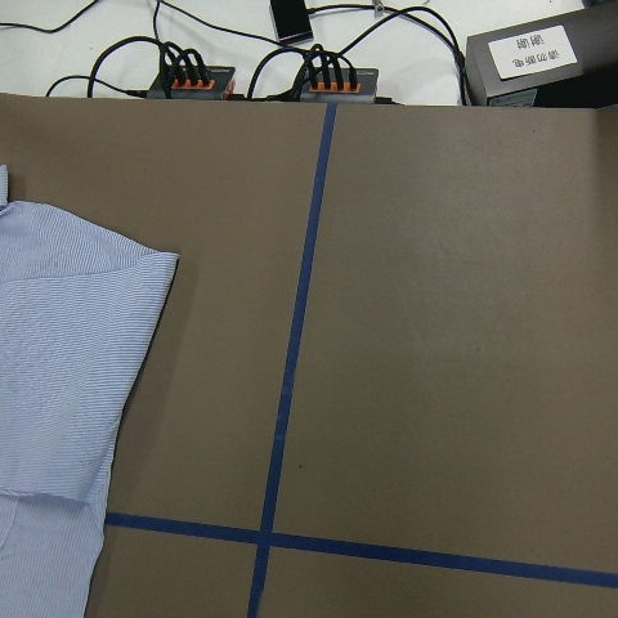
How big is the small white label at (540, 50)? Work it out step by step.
Actual size ~ 7.9 cm
Opposite edges: (494, 62), (569, 43)
Size in pixels = sqrt((569 - 494)**2 + (62 - 43)**2) = 77 px
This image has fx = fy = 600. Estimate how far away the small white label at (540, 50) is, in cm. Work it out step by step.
Distance from the camera = focal length * actual size / size in pixels = 600 * 7.9 / 77 = 61.6 cm
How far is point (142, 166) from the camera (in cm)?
58.1
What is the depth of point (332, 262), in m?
0.530
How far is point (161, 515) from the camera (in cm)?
47.8
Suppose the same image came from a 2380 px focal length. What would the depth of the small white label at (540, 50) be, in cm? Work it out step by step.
Distance from the camera = focal length * actual size / size in pixels = 2380 * 7.9 / 77 = 244.2 cm
